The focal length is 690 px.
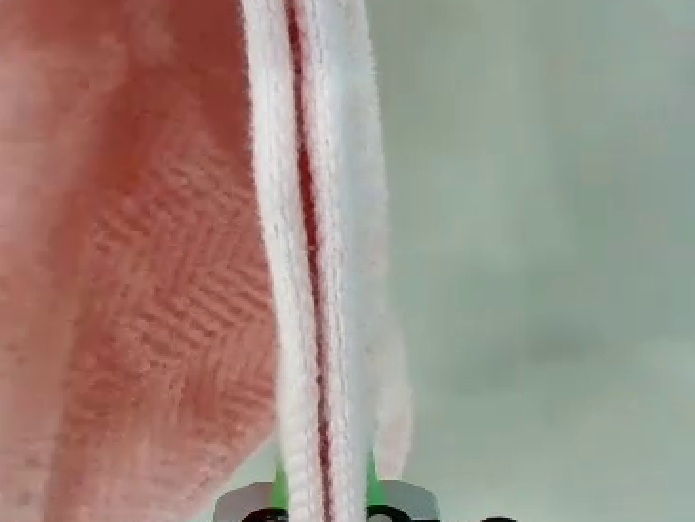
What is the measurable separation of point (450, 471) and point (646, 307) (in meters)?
0.204

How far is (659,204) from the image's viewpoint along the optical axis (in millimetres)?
460

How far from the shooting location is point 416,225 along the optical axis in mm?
498

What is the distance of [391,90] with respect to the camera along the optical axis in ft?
1.558

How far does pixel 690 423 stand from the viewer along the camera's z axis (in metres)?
0.494

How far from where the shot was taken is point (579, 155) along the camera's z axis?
463 mm

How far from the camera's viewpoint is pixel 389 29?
46.4 centimetres

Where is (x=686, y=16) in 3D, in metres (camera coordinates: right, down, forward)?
(0.238, -0.170, 0.423)

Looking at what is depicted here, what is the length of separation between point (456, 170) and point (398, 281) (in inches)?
3.63

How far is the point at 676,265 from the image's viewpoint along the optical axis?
46.8cm

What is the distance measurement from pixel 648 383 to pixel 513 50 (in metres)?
0.270

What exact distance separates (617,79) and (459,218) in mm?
151

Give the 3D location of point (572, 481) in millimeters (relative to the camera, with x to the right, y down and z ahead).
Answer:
(184, 179, 525)

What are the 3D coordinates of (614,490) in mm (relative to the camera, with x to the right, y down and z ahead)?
(220, 189, 521)

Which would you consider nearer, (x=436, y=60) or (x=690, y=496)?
(x=436, y=60)

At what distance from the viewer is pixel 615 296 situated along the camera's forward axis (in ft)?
1.583

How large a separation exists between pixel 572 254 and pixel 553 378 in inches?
3.84

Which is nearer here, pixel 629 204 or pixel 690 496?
pixel 629 204

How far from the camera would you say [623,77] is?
44.3cm

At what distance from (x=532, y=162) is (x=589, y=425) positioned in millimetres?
211
